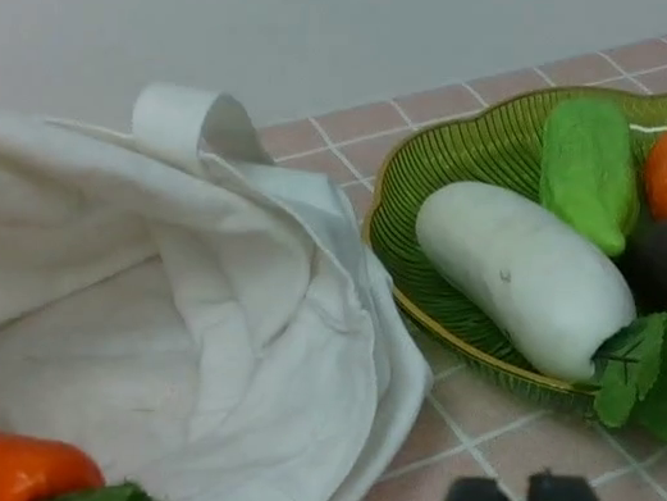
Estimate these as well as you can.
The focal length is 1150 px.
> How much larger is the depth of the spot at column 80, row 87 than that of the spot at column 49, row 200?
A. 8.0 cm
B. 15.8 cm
B
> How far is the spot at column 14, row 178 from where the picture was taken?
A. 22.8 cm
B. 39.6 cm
B
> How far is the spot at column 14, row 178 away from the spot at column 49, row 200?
2.3 cm
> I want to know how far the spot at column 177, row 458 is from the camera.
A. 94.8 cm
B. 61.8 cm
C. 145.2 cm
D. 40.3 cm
D
